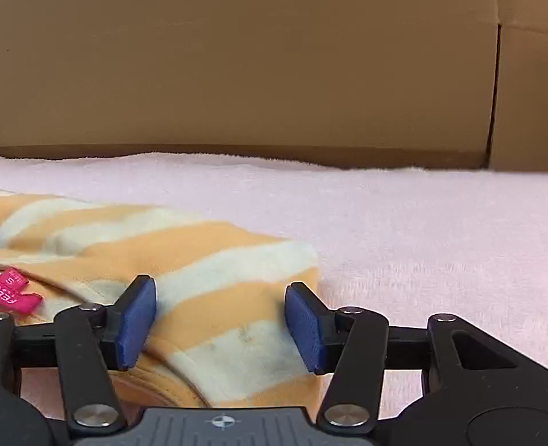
Between point x=257, y=116 and point x=482, y=359, the greater distance from the camera belongs to point x=257, y=116.
The camera depth at point x=306, y=199 is 40.1 centimetres.
The direct distance between point x=499, y=329 and point x=425, y=173 works out to 25.0 centimetres.
Measured in 3D, the distance from point x=257, y=116 to point x=113, y=171 is 19.4 centimetres.
The real-world distance between point x=12, y=93 and point x=306, y=199 is approximately 44.0 centimetres.
Out of point x=425, y=173 and point x=12, y=93, closest to the camera is point x=425, y=173.
The camera sees point x=113, y=171 at a depth of 50.5 centimetres.
The distance between the lens and point x=499, y=329 is 21.6 centimetres.
